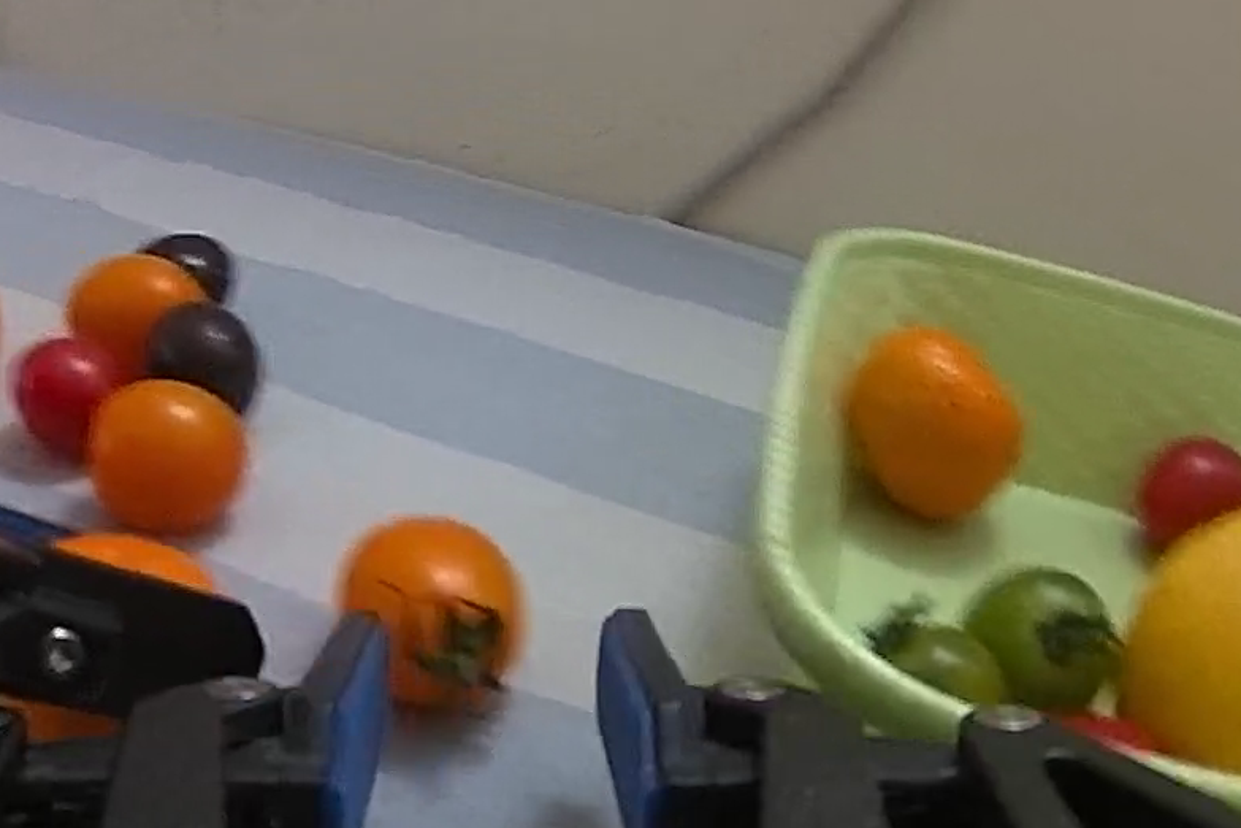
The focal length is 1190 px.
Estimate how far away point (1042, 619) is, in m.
0.170
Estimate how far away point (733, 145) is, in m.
0.411
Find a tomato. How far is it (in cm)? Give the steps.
Pixel: (441, 589)
Edge pixels: (387, 524), (489, 694)
Size in the image = √((489 − 387)² + (694 − 524)²) = 198 px
Physical size ≈ 3.1 cm
Distance from the camera = focal length × physical size ÷ size in the image = 1190 × 3.1 ÷ 198 = 18.6 cm
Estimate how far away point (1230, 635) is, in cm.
14.5
